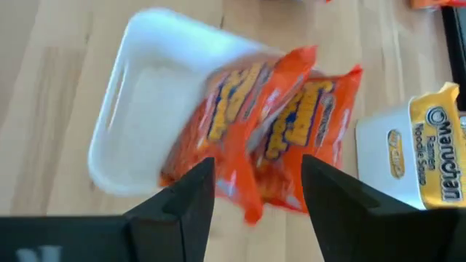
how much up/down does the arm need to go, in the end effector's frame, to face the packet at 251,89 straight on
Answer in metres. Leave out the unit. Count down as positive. -0.021
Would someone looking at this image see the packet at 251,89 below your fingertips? no
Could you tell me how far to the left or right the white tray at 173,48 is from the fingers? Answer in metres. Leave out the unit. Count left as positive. 0.065
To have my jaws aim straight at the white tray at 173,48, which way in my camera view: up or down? up
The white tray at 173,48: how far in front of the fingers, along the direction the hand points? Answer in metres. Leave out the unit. 0.132
